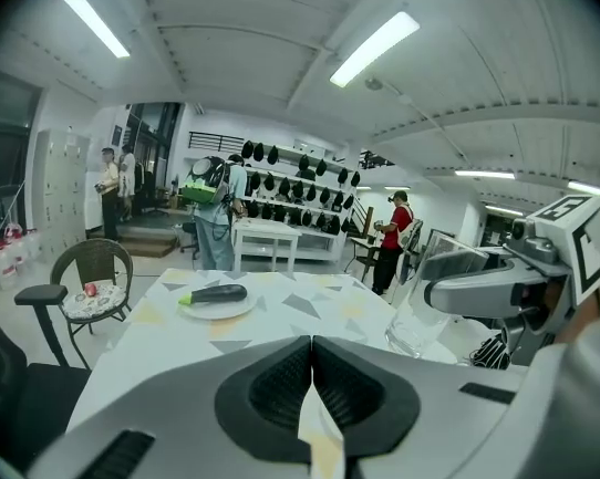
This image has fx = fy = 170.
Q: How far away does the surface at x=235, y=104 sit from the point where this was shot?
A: Estimated at 2.44 meters.
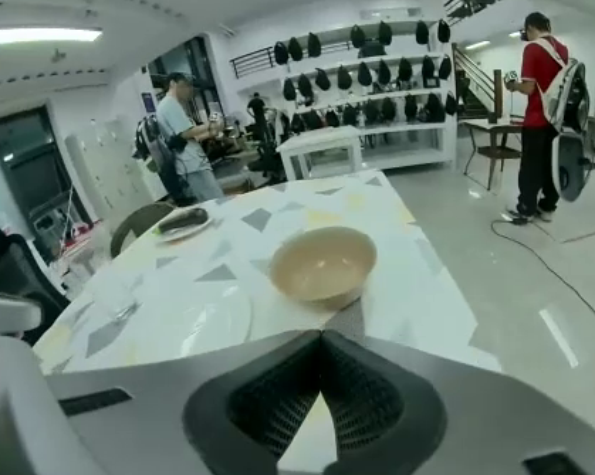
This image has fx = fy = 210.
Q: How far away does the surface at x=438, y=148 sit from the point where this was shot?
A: Estimated at 2.40 meters.
